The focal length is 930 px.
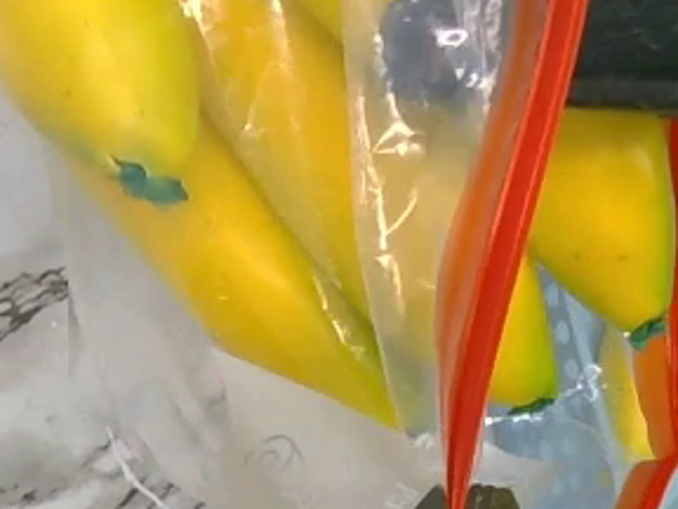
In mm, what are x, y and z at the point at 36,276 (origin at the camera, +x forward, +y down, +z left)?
(348, 9, 104)

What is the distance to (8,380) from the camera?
333mm

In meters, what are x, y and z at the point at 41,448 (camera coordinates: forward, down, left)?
(0.330, 0.067, 0.100)

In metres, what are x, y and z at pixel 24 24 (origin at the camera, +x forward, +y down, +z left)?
(0.152, -0.033, 0.045)

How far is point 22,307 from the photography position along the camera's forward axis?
0.342 meters

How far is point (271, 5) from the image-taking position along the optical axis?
0.152 m

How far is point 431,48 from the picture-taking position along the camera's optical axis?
13.4 centimetres

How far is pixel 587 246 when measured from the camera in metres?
0.156

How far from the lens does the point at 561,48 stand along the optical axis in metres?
0.121

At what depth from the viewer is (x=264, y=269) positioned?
0.551 ft

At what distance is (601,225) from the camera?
154 mm

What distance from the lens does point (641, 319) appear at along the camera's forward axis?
0.160m
